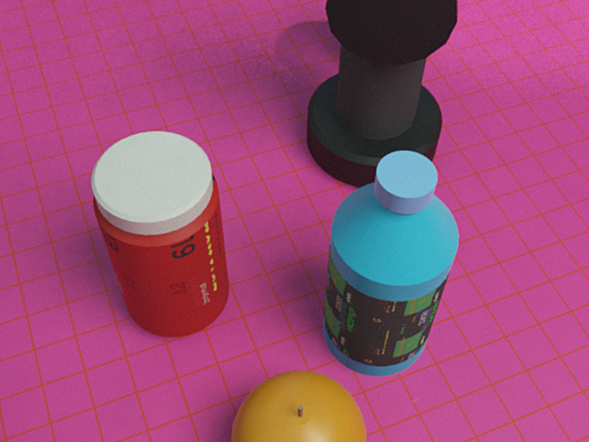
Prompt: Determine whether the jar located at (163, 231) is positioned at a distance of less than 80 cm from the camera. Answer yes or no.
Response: Yes

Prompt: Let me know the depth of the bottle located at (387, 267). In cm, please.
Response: 38.4

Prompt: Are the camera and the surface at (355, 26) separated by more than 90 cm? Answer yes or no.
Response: No

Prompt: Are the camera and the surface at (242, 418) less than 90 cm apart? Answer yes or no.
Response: Yes

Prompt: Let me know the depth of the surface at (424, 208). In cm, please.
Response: 37.2

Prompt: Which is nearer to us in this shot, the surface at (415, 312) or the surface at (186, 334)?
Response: surface at (415, 312)

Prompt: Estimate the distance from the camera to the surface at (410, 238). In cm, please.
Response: 37.9

